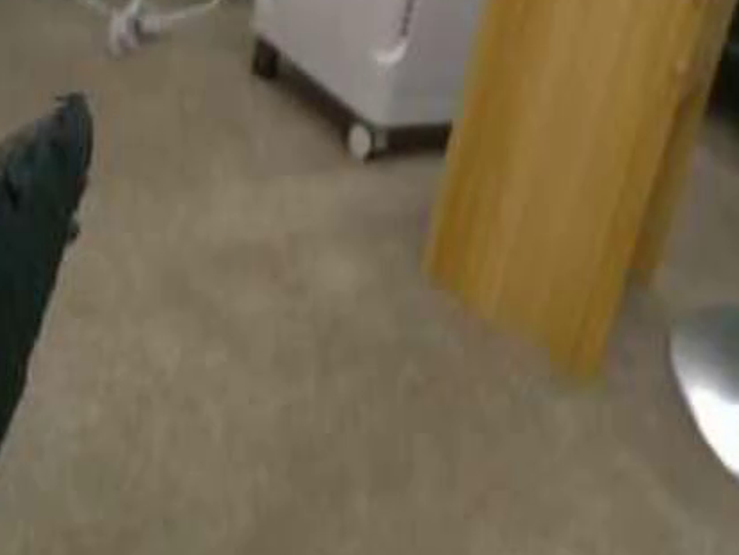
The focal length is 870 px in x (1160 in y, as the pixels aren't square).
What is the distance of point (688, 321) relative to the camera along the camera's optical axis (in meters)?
1.199

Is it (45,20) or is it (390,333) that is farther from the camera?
(45,20)

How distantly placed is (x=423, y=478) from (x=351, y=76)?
607mm

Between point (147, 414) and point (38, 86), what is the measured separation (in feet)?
1.836

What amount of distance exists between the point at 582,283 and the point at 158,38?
81.2 centimetres

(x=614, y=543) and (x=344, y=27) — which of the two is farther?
(x=344, y=27)

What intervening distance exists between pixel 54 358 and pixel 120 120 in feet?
1.492

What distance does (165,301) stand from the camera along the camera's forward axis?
0.899 m

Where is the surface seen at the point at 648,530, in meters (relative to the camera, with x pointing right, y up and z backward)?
(0.268, -0.180, -0.855)

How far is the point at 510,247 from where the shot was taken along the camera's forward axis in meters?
1.041

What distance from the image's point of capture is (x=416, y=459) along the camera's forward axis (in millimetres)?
833

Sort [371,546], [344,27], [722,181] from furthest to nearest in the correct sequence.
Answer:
1. [722,181]
2. [344,27]
3. [371,546]

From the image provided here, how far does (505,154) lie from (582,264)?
0.130 m

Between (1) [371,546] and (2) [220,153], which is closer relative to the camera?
(1) [371,546]

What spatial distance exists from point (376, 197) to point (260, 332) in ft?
1.209

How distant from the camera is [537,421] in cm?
94.0

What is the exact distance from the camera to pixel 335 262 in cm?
106.6

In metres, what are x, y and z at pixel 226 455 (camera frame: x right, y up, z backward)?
(-0.121, -0.112, -0.762)

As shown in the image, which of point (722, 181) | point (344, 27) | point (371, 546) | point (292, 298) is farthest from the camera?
point (722, 181)

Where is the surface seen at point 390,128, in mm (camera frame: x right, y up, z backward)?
(34, 174, -1324)

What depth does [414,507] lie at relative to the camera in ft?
2.568

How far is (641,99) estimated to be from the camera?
0.930 meters

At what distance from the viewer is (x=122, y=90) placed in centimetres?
125.0
